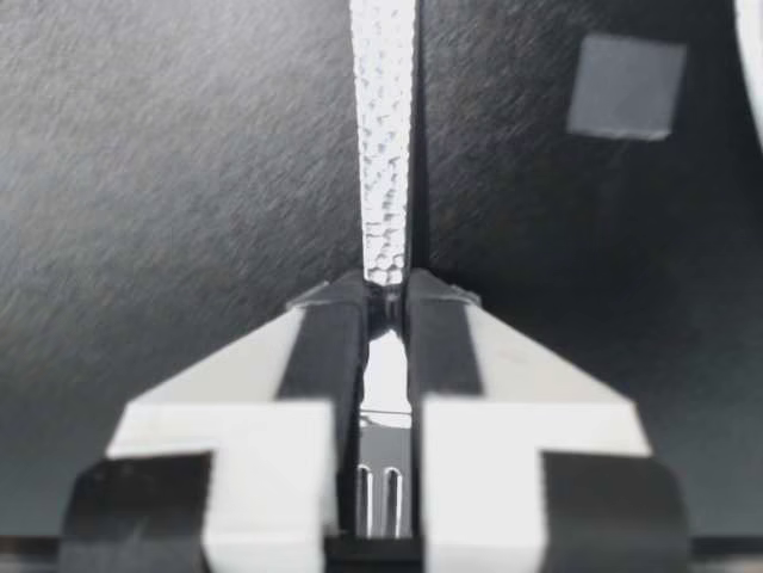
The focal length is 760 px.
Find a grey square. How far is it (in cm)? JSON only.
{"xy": [626, 87], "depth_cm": 12.8}
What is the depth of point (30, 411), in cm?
16.7
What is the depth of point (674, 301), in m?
0.139
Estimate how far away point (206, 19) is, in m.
0.131
